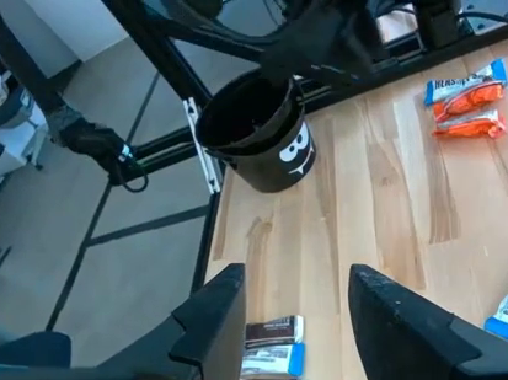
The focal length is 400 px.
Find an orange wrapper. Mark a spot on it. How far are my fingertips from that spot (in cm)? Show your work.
Where the fingertips would meet: at (307, 286), depth ≈ 10.9 cm
Orange wrapper: at (481, 123), depth ≈ 43.0 cm
Ahead = object depth − fingertip depth = 43.0 − 10.9 = 32.1 cm
Right of the fingertips ≈ 22.0 cm
Down from the fingertips ≈ -12.1 cm
Distance = √(ahead² + right² + down²) = √(32.1² + 22.0² + (-12.1)²) = 40.8 cm
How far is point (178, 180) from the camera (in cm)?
233.2
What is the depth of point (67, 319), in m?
2.075
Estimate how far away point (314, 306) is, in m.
0.429
